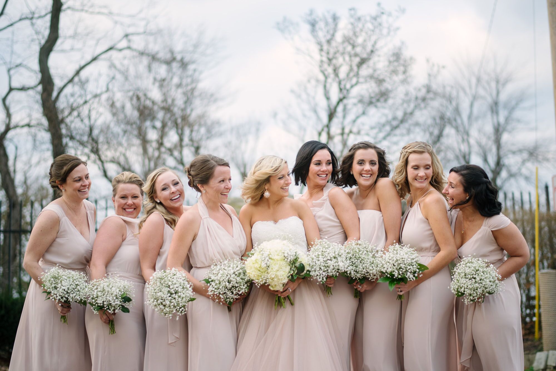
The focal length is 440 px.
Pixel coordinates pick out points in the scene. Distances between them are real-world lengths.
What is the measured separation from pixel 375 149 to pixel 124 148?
1116 centimetres

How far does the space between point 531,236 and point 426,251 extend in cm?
637

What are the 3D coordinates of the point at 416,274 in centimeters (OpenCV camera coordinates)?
(157, 101, 505)

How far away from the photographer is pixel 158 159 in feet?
51.4

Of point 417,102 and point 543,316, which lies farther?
point 417,102

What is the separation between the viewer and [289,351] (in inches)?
197

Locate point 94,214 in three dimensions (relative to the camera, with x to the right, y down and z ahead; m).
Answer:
(-2.64, 0.41, 6.42)

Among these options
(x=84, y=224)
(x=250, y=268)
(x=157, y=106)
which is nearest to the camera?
(x=250, y=268)

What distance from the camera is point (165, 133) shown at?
52.4ft

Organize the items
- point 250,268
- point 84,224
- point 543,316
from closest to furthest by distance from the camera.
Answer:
point 250,268 → point 84,224 → point 543,316

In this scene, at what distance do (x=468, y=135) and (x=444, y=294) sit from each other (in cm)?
1933

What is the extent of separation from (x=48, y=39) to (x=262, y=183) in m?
12.0

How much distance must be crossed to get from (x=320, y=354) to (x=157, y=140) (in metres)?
12.3

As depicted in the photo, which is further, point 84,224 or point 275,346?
point 84,224

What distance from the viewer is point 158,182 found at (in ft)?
19.4

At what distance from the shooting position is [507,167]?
74.7ft

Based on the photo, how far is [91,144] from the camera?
46.8 feet

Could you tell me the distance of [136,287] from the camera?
561 cm

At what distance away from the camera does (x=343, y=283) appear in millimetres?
5496

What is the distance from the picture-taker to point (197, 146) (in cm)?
1689

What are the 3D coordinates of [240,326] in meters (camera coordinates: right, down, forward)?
(-0.45, 1.70, 5.34)

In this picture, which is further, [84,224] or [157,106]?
[157,106]

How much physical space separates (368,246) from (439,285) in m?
1.02
